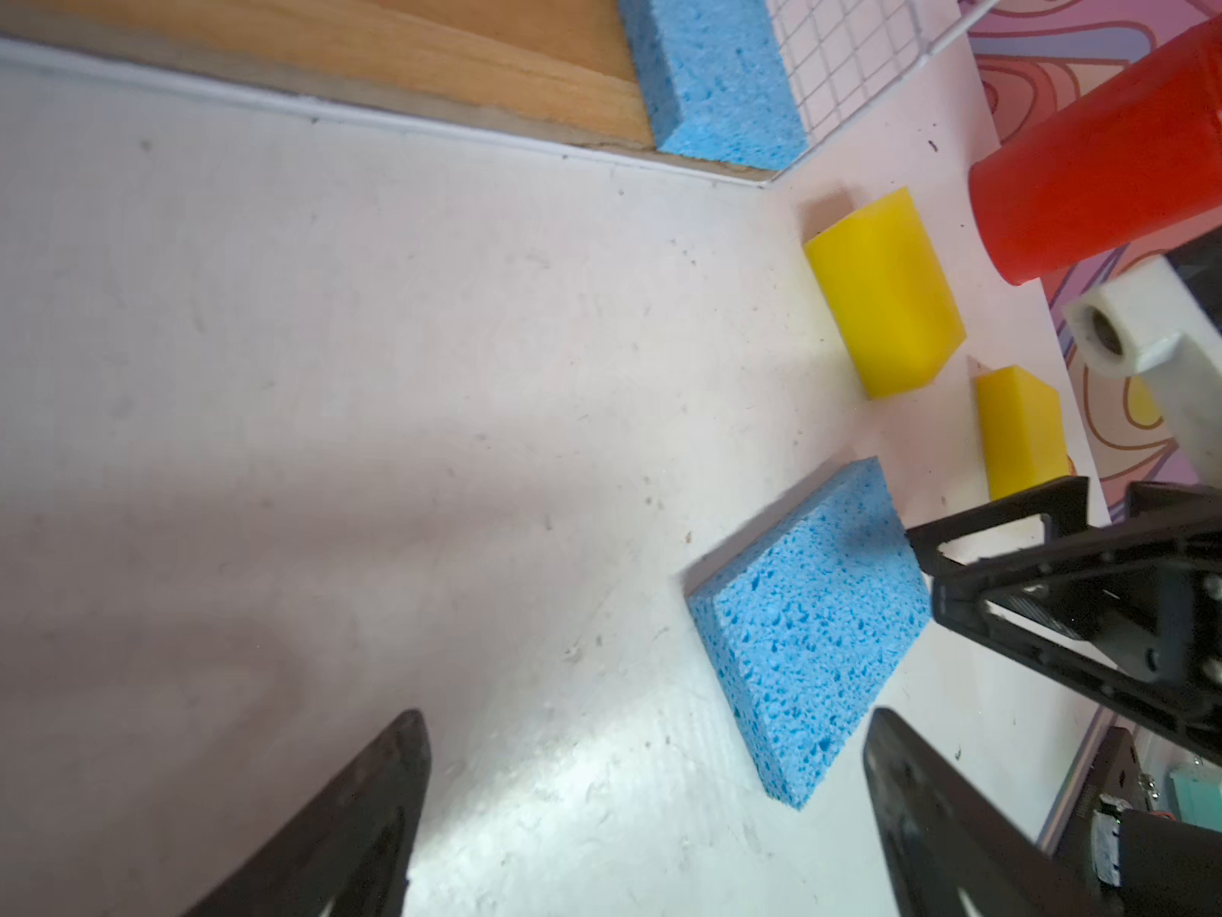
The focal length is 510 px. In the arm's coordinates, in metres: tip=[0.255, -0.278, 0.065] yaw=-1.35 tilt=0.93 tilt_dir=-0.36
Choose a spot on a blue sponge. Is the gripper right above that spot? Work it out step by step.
Blue sponge: at (811, 616)
Spot straight below the gripper: (518, 703)
Offset right in the picture ≈ 0.107 m
Offset up in the picture ≈ 0.019 m
Picture right, in the arm's axes = (cos(yaw), sin(yaw)) = (cos(-1.35), sin(-1.35)) = (0.219, -0.976)
Picture up, in the arm's axes = (-sin(yaw), cos(yaw)) = (0.976, 0.219)
Move = offset right × picture right + offset up × picture up = 0.107 × (0.219, -0.976) + 0.019 × (0.976, 0.219) = (0.042, -0.100) m
Goal = tip + move = (0.255, -0.278) + (0.042, -0.100) = (0.297, -0.378) m
Length of the move = √(0.042² + (-0.100)²) = 0.108 m
Lined up (within 0.02 m)? 0.108 ≥ 0.02, so no
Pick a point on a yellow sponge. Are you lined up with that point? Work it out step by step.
Yellow sponge: at (872, 259)
Spot straight below the gripper: (518, 703)
Offset right in the picture ≈ 0.151 m
Offset up in the picture ≈ 0.169 m
Picture right, in the arm's axes = (cos(yaw), sin(yaw)) = (cos(-1.35), sin(-1.35)) = (0.219, -0.976)
Picture up, in the arm's axes = (-sin(yaw), cos(yaw)) = (0.976, 0.219)
Move = offset right × picture right + offset up × picture up = 0.151 × (0.219, -0.976) + 0.169 × (0.976, 0.219) = (0.198, -0.110) m
Goal = tip + move = (0.255, -0.278) + (0.198, -0.110) = (0.453, -0.388) m
Length of the move = √(0.198² + (-0.110)²) = 0.227 m
Lined up (within 0.02 m)? 0.227 ≥ 0.02, so no
